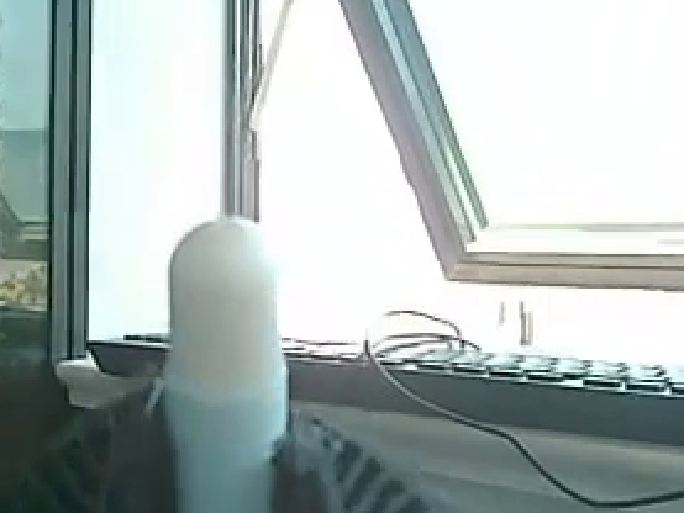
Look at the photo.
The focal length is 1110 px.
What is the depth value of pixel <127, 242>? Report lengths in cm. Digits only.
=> 81.3
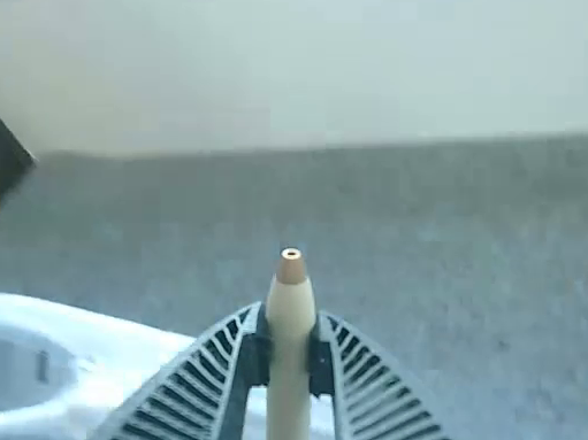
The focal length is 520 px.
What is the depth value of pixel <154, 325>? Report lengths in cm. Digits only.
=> 44.4
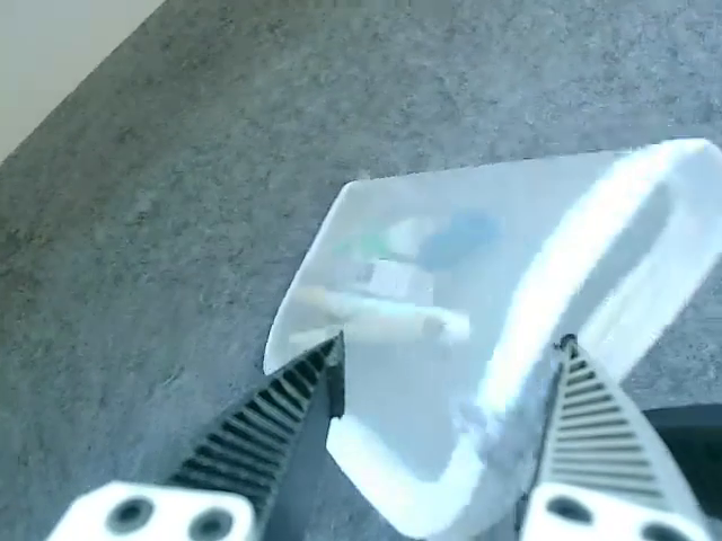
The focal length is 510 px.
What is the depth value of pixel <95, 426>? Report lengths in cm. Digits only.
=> 32.4
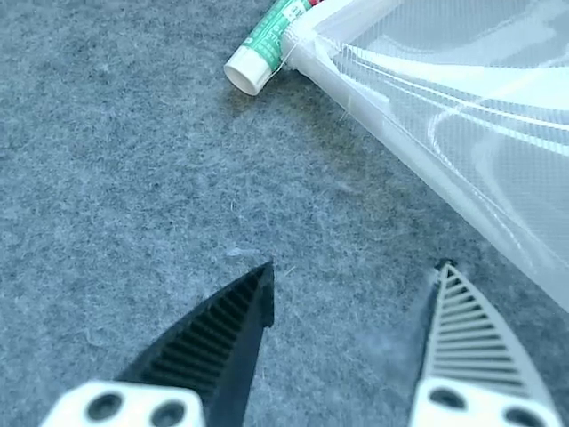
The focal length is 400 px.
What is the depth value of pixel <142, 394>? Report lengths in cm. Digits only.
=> 8.2
